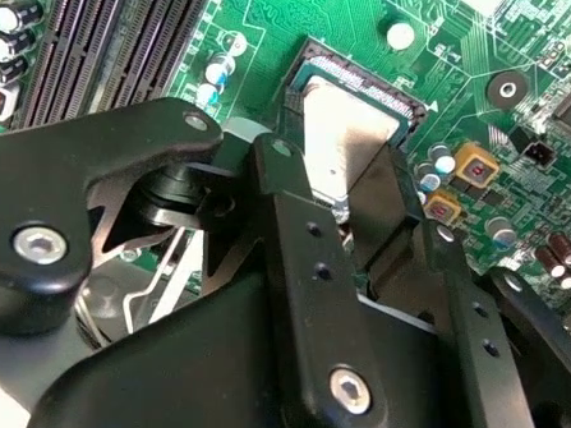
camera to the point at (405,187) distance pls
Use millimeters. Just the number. 134
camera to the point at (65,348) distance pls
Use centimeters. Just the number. 6.8
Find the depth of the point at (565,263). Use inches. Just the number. 6.6
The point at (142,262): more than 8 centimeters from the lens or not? yes
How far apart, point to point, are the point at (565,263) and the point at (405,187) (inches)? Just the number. 2.9
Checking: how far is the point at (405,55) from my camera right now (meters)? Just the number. 0.143
